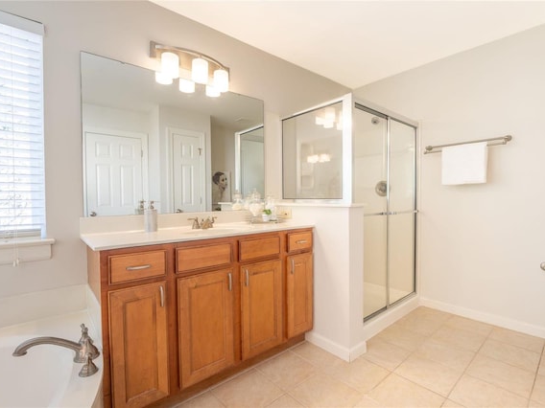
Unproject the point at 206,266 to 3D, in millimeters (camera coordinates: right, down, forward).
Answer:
(-366, 352, 1520)

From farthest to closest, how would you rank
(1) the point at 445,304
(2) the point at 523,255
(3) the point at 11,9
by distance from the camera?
(1) the point at 445,304 → (2) the point at 523,255 → (3) the point at 11,9

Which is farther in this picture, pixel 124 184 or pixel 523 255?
pixel 523 255

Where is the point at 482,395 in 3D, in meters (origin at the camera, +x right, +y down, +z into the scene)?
(1.19, 1.08, 1.49)

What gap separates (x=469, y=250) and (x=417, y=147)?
1.12m

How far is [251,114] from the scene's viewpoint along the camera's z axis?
7.84 feet

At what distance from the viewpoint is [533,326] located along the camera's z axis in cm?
212

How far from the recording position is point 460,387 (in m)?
1.56

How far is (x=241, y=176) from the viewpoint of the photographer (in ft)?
7.61

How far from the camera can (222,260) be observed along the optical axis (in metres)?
1.58

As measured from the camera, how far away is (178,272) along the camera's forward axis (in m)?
1.42

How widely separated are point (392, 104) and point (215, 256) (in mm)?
2631

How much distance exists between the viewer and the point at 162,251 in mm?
1370

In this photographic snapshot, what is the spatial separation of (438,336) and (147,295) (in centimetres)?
222

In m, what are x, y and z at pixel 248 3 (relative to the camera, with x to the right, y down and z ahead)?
(-0.17, -1.41, 1.90)

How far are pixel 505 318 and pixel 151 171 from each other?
3.10m

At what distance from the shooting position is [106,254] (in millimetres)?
1220

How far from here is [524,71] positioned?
2.15 m

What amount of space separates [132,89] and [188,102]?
0.38 metres

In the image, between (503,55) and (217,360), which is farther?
(503,55)

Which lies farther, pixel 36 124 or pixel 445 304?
pixel 445 304

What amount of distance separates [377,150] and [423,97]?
3.11ft

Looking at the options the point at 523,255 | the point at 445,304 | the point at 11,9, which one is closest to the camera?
the point at 11,9
